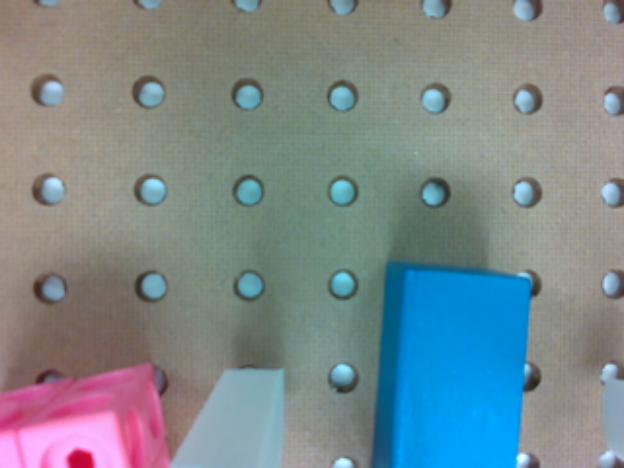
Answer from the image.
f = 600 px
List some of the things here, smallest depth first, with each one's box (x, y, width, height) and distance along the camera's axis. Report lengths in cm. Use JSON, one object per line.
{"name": "pink plastic cube", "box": [0, 365, 170, 103], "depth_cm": 11.6}
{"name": "blue rectangular block", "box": [372, 263, 158, 205], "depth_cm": 12.9}

